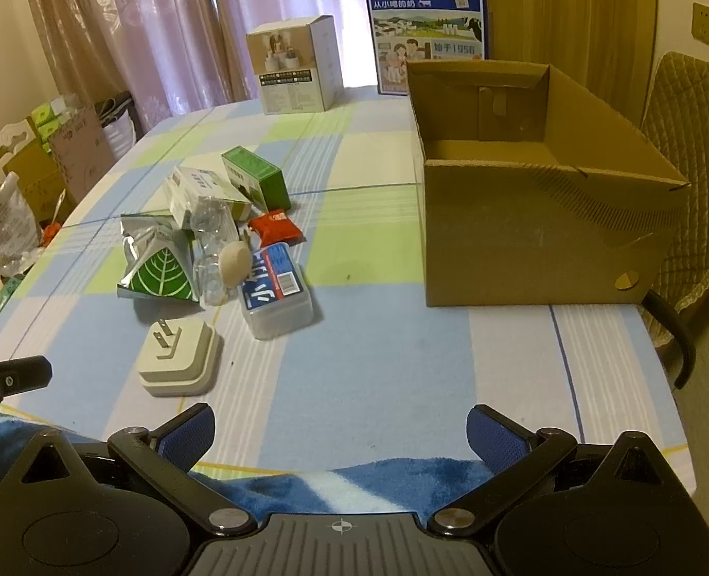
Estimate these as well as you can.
Let me know the depth of the open cardboard box at (538,216). Answer in inches. Digits only.
9.5
Of the two, the point at (116,147) and the white plug adapter at (180,358), which is closest to the camera?
white plug adapter at (180,358)
camera to the tabletop at (394,361) distance pls
Answer in inches. Digits only.
11.3
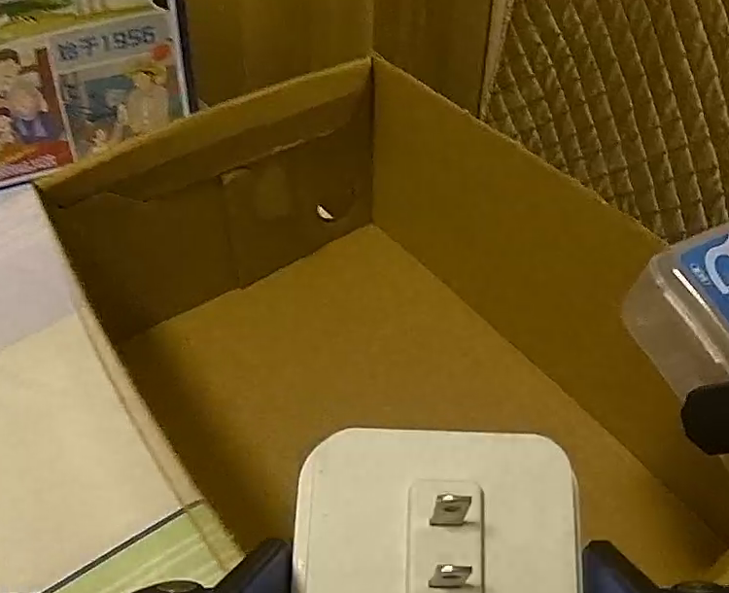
Let me know the depth of the blue milk carton at (36,14). Answer in inches. Digits only.
18.4
Of the two, the open cardboard box at (221,247) and the white plug adapter at (439,461), which is closest to the camera?
white plug adapter
camera to the point at (315,327) distance pls
Answer in inches. Digits only.
17.3
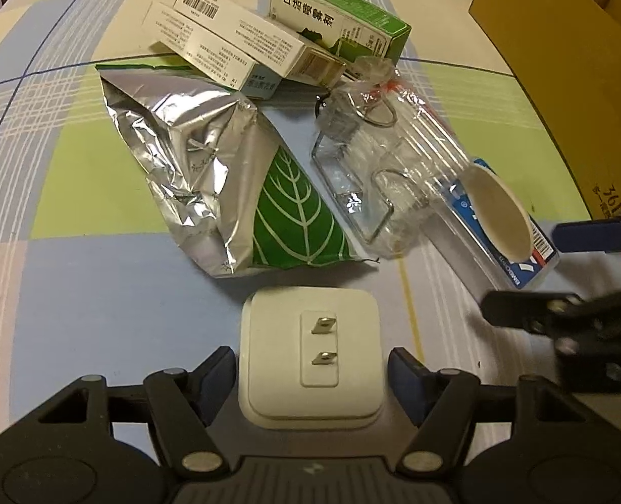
Let me know the depth of the white plug adapter at (311,354). Answer in inches. Digits only.
5.4
Of the two, the checked tablecloth at (41,255) and the point at (82,396), which is closest to the camera?
point at (82,396)
camera to the point at (78,268) distance pls
Answer in inches. Digits only.
7.1
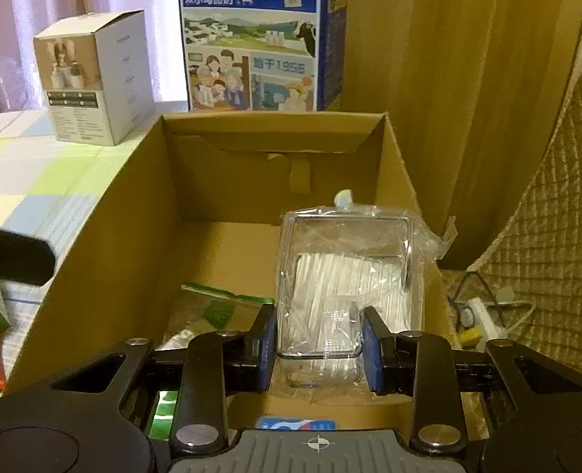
Let me know the depth of the white box at (97,78). Answer in inches. Digits only.
19.7
Of the two, the blue milk carton at (259,28) and the open cardboard box at (119,221), which is closest to the camera?
open cardboard box
camera to the point at (254,405) distance pls
Answer in inches. Digits only.
10.9
